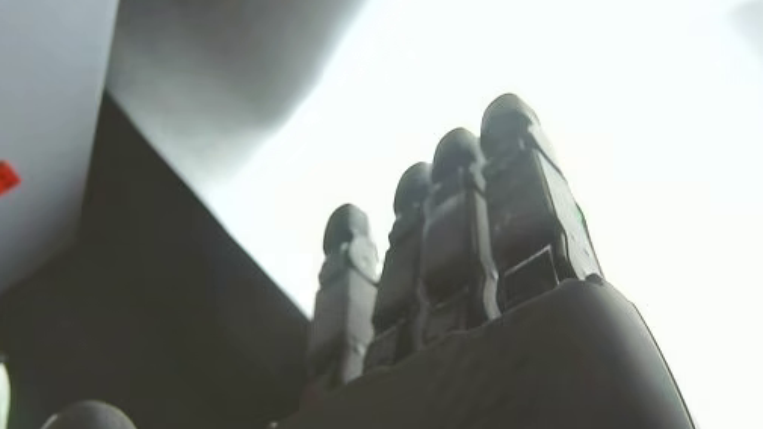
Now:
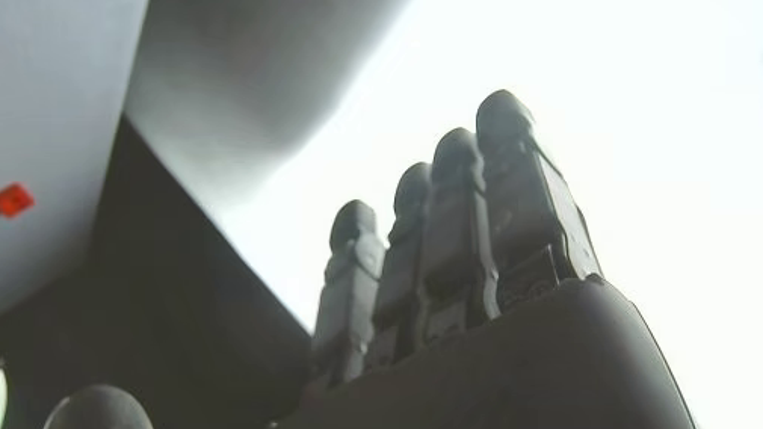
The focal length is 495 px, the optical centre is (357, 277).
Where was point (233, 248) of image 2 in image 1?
[222, 226]
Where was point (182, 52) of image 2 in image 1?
[163, 27]
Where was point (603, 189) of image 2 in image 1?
[581, 156]
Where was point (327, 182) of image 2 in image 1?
[311, 156]
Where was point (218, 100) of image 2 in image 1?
[201, 75]
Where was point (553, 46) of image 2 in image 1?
[529, 12]
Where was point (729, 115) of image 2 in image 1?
[700, 78]
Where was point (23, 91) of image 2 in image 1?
[3, 65]
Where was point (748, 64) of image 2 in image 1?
[717, 25]
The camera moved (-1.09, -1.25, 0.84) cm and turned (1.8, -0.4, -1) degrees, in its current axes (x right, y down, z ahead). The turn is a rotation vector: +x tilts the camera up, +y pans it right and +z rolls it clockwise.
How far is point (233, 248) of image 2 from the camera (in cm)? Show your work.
In image 1: (222, 226)
Lens distortion: small
With the camera's turn undone = (222, 226) rotated by (-1.8, 0.4, 1) degrees = (227, 239)
Shift in y = 239 - 248 = -9 px, too small to triangulate
Estimated depth ~ 67.8 cm
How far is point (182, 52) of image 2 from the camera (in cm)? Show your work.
In image 1: (163, 27)
Lens distortion: small
With the camera's turn undone = (163, 27) rotated by (-1.8, 0.4, 1) degrees = (174, 44)
Shift in x = 174 - 182 = -8 px, too small to triangulate
Estimated depth ~ 50.0 cm
